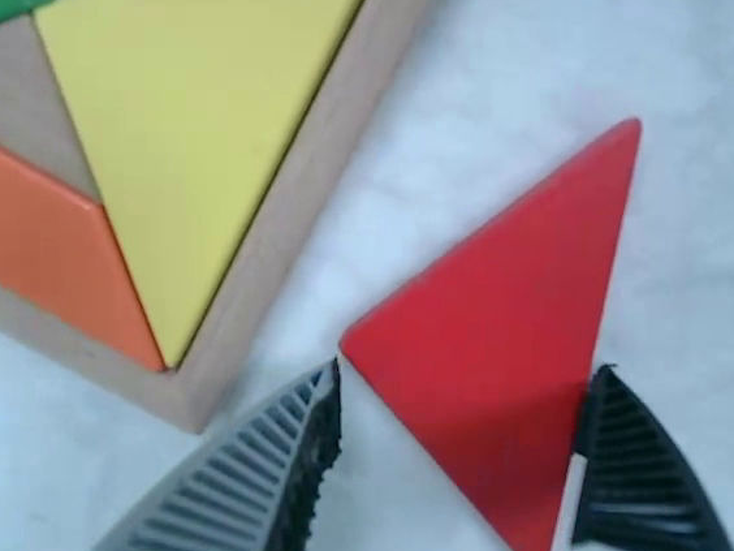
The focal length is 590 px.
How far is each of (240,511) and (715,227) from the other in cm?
9.9

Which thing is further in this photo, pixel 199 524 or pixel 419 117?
pixel 419 117

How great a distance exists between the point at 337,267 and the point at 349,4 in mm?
50

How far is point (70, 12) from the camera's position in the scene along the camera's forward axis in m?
0.111

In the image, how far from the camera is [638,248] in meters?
0.115

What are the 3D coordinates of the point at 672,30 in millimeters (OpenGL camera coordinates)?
(54, 44, -105)

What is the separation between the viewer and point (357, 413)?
5.12 inches

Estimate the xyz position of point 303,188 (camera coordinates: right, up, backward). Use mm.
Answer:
(-12, 17, -116)

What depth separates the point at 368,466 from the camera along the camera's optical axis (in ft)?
0.436

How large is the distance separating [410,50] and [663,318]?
0.072m

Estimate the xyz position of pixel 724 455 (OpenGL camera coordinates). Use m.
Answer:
(0.075, -0.038, -0.123)

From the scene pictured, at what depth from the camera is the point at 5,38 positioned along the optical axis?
0.374 ft

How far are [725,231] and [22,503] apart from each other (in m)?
0.169

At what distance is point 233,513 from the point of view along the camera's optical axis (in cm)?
8.4

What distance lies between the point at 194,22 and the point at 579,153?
7.5cm

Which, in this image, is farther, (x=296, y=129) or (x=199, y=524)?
(x=296, y=129)

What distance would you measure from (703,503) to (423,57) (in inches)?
3.40

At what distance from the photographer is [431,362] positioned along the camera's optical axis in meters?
0.120

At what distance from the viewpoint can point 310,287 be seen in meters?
0.124

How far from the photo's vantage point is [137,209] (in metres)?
0.118
